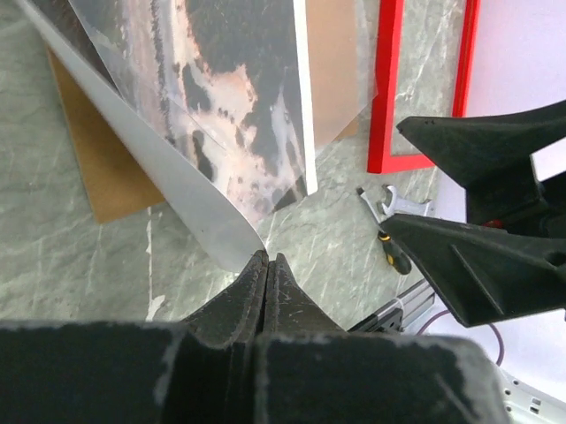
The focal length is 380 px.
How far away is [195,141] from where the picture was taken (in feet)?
0.886

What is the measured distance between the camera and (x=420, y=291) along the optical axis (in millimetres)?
725

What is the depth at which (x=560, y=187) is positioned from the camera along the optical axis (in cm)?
23.7

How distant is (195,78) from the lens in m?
0.260

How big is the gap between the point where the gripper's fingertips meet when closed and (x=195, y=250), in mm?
157

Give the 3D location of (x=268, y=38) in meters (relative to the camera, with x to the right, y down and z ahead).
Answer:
(-0.012, -0.139, 0.306)

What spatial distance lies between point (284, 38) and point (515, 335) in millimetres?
689

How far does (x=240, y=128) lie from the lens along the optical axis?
0.300 m

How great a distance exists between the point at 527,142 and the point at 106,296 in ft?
0.950

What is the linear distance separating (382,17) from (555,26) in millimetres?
378

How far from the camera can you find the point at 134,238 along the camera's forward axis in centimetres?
25.2

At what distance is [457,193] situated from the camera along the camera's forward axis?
2.420 feet

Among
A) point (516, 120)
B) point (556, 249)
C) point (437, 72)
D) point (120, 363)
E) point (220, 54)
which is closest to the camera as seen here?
point (120, 363)

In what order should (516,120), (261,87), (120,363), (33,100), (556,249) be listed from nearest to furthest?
(120,363) < (556,249) < (33,100) < (516,120) < (261,87)

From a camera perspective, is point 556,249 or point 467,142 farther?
point 467,142

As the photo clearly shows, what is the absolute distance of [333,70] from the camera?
0.383 metres

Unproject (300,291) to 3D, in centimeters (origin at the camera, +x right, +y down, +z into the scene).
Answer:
(0.5, 2.1, 10.2)

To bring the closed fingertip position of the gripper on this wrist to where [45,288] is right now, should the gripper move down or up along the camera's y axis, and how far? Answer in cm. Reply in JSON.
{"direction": "down", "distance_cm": 2.5}

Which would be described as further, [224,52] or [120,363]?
[224,52]

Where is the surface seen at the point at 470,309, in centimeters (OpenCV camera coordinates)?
(10.5, 5.5, 21.1)

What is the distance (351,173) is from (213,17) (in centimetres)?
24.7

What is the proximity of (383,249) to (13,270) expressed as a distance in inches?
18.20

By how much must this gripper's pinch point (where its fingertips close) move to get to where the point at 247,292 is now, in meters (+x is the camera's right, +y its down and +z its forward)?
(-0.005, 0.003, -0.050)

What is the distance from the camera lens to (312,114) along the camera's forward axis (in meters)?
0.368

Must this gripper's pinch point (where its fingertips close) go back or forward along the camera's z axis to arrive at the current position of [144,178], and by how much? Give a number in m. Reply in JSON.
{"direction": "forward", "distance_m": 0.098}

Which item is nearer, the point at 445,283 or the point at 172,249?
the point at 445,283

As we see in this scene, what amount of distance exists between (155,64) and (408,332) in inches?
25.41
